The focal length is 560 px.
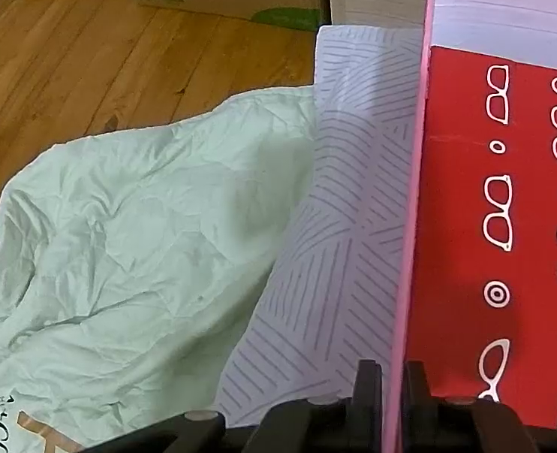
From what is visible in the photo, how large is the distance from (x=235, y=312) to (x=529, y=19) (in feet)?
1.470

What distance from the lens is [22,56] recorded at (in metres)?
0.942

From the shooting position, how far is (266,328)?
232 millimetres

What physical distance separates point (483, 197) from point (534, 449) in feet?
0.481

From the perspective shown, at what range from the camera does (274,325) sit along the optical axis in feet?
0.758

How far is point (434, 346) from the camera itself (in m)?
0.178

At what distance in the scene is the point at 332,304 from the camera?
0.739ft

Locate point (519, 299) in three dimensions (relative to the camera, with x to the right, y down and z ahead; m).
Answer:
(0.084, 0.026, 0.184)

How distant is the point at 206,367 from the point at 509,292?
45.3cm

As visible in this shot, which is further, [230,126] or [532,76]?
[230,126]

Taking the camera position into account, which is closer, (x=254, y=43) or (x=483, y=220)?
(x=483, y=220)

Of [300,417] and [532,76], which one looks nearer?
[300,417]

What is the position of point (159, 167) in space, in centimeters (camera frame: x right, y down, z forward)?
(-15.3, -7.5, 70.6)

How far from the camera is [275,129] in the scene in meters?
0.710

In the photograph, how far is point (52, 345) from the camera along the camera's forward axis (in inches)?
23.28

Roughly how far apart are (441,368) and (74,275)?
1.786 feet

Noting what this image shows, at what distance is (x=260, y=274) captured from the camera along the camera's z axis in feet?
2.032

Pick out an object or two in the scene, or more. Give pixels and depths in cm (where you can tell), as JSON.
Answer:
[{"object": "open pink box", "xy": [411, 231]}, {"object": "green quilt", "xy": [102, 269], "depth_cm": 63.9}]
